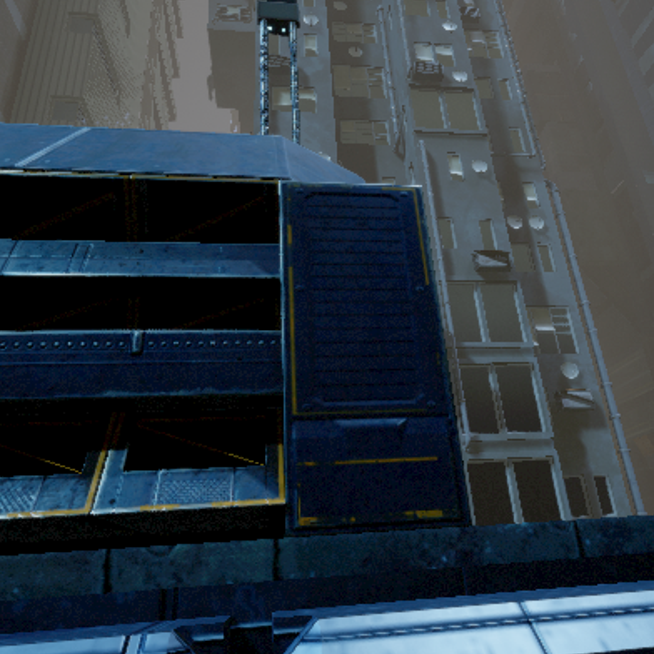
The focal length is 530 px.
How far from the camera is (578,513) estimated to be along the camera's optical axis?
1671cm

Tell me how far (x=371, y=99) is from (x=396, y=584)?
24312mm

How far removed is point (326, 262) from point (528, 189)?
22727mm

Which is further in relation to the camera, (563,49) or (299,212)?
(563,49)

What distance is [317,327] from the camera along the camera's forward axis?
166 cm

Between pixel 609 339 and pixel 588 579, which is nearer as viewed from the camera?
pixel 588 579

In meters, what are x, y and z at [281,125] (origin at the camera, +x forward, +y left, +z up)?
(20.09, 1.65, 7.45)

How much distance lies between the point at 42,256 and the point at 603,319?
38961 millimetres

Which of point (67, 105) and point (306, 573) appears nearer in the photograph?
point (306, 573)

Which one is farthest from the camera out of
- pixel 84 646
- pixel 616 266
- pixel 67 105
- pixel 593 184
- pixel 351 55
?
pixel 593 184

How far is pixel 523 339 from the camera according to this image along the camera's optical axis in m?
17.5

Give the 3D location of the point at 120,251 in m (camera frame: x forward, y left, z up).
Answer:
(1.77, 0.67, 0.25)

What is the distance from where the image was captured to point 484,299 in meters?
18.0

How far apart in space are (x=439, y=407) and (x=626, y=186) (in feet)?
133

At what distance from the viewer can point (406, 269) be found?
178 centimetres

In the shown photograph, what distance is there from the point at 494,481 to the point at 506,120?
53.0ft

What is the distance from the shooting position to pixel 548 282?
20131 mm

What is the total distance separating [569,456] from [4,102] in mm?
28163

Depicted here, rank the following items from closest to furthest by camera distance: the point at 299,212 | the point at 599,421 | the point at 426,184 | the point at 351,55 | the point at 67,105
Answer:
the point at 299,212
the point at 599,421
the point at 426,184
the point at 351,55
the point at 67,105

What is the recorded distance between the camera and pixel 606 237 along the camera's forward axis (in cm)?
3542

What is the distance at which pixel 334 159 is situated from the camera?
64.6 feet

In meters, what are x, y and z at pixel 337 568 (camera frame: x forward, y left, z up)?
(1.37, -0.03, -0.63)

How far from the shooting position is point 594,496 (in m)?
16.8
